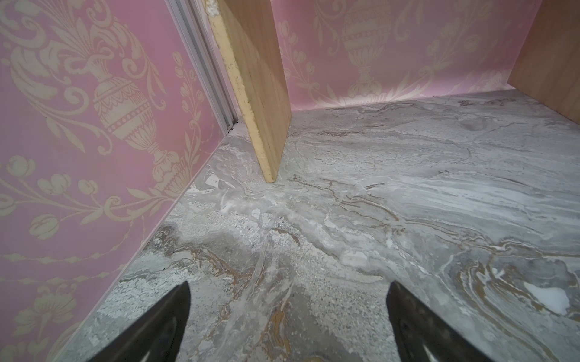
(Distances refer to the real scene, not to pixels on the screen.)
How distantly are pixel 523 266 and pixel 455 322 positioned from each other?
74 mm

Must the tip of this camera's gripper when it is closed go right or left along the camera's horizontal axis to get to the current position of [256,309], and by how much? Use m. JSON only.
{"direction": "left", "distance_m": 0.026}

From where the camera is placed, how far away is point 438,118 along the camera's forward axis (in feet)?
1.034

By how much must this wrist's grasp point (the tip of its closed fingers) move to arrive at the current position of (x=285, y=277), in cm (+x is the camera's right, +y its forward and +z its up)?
(-0.1, 9.6, -3.7)

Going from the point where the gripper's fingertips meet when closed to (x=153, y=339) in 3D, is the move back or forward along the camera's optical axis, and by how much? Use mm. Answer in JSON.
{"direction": "back", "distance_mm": 23}

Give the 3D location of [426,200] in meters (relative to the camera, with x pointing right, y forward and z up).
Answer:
(0.148, 0.217, -0.023)

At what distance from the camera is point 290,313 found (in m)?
0.169

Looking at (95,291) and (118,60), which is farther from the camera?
(118,60)

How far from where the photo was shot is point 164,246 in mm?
249

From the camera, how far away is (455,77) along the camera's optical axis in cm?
36.2

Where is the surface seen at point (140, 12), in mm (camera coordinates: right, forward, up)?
(-232, 322, 245)

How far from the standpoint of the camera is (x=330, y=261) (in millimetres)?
192

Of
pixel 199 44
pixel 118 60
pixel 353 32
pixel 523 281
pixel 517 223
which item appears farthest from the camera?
pixel 199 44

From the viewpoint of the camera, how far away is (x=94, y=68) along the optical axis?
265 mm

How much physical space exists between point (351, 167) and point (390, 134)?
3.63 inches

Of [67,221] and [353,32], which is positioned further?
[353,32]

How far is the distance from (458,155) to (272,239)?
0.810ft

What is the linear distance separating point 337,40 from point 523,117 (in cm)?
29.4

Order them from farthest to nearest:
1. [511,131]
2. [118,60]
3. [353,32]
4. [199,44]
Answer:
[199,44], [353,32], [118,60], [511,131]

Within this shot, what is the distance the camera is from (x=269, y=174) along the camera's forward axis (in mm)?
280

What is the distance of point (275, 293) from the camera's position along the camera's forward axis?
0.182m

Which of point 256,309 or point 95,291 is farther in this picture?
point 95,291

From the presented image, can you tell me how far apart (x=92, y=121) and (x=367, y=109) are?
0.422 m

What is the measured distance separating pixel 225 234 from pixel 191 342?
9.8 cm

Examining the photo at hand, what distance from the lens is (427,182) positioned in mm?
233

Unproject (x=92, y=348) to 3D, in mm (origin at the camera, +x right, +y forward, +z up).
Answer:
(-175, 182, -143)

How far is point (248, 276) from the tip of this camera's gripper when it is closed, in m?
0.119
